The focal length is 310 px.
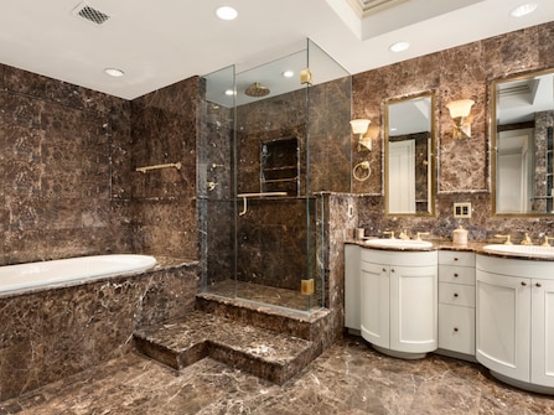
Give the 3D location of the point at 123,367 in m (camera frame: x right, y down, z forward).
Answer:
(-1.18, 1.22, 2.36)

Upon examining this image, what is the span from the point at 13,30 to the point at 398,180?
3429 millimetres

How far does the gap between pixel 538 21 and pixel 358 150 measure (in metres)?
1.61

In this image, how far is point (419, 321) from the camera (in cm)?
243

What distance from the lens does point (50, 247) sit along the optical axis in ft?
10.5

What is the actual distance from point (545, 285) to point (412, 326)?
892mm

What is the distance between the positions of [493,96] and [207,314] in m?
3.16

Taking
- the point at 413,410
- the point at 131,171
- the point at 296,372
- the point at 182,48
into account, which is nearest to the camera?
the point at 413,410

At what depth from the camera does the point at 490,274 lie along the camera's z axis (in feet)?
7.15

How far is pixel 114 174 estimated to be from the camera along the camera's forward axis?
374 cm

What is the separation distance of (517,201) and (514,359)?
46.6 inches

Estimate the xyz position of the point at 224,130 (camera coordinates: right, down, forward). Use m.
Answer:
(-0.59, -0.87, 3.51)

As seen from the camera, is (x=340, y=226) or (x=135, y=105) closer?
(x=340, y=226)

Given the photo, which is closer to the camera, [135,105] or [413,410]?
[413,410]

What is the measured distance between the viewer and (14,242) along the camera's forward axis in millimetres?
2959

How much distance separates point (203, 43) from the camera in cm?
259

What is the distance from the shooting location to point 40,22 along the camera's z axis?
7.37 feet

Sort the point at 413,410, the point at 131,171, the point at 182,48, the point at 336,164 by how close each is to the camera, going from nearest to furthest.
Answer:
the point at 413,410
the point at 182,48
the point at 336,164
the point at 131,171

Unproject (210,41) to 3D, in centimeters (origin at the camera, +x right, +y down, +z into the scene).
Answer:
(-55, -137, 255)

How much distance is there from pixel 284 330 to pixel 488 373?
1.49 m

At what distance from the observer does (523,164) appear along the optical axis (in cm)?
248

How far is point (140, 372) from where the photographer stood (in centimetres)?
228

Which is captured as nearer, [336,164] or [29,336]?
[29,336]
